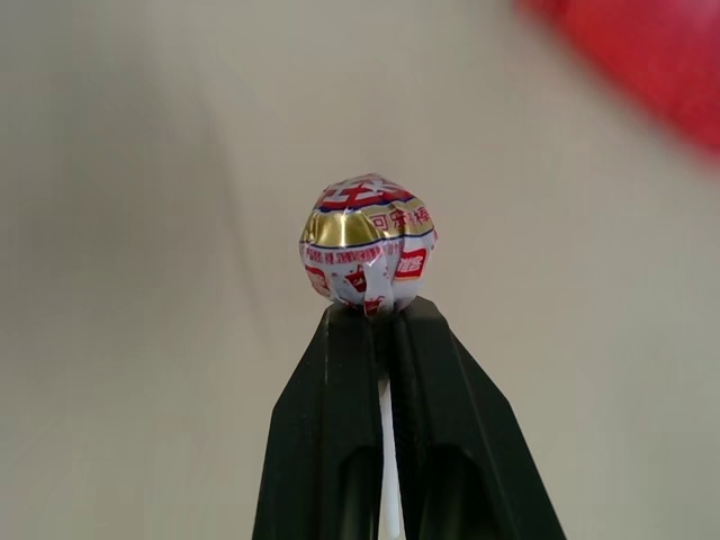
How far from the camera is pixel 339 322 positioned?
0.266ft

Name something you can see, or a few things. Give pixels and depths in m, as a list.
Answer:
- lollipop [367,242]: 0.079 m

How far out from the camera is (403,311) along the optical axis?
0.084m

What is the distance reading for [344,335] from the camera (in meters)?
0.077

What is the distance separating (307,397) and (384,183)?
4.5cm

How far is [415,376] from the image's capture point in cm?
6.8

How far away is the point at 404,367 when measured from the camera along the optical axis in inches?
2.78

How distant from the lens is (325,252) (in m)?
0.081

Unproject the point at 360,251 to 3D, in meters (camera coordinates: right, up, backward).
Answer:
(0.001, 0.003, -0.079)

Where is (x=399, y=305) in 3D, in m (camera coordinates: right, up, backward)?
(0.009, -0.007, -0.085)

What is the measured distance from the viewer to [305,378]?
7.0 centimetres

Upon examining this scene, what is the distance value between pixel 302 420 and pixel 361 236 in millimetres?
33

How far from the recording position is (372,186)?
8.8cm
